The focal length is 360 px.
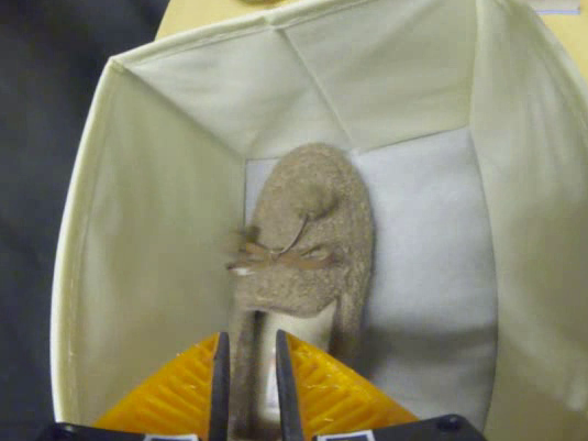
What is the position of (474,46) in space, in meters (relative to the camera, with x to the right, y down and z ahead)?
(0.099, -0.102, 0.152)

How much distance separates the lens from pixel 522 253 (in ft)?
0.532

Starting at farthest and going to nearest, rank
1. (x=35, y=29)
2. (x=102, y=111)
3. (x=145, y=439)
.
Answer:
(x=35, y=29), (x=102, y=111), (x=145, y=439)

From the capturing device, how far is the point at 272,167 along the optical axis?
0.277 metres

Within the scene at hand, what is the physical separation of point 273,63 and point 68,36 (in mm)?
428

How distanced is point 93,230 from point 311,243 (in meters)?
0.141

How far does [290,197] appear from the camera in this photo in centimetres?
25.3

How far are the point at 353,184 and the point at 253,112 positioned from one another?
8.7cm

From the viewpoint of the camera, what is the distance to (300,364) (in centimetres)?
12.0

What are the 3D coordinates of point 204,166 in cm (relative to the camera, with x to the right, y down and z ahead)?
(-5.9, -4.1, 23.3)

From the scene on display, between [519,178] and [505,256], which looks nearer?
[519,178]

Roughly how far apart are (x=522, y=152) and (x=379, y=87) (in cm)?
9.0

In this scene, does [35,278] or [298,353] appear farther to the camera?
[35,278]

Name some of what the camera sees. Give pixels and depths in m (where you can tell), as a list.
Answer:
- box floor (433, 257): 0.229 m
- brown felt shoe (312, 235): 0.243 m
- cream fabric storage box (554, 213)

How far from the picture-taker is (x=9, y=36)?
0.920ft

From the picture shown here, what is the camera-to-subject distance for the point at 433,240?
0.230 metres

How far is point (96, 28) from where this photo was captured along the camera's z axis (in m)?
0.425

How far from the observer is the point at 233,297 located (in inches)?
9.80
